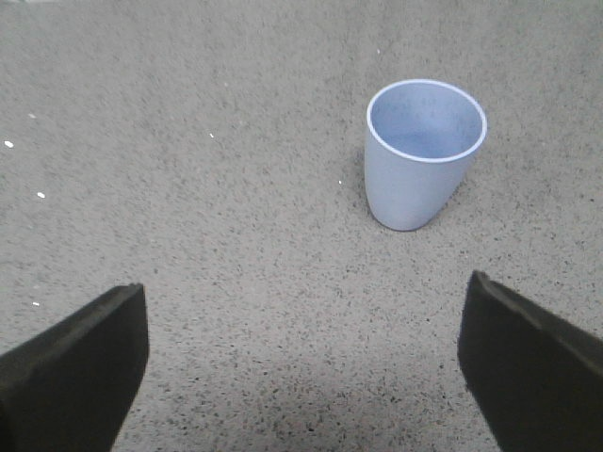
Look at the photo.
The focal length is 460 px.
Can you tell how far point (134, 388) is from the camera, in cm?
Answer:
9 cm
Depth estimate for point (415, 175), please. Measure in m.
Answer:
0.30 m
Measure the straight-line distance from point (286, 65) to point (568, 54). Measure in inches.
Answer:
12 in
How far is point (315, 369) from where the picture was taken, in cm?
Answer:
32 cm
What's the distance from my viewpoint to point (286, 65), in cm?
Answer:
50 cm
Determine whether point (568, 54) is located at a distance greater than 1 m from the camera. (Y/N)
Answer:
N
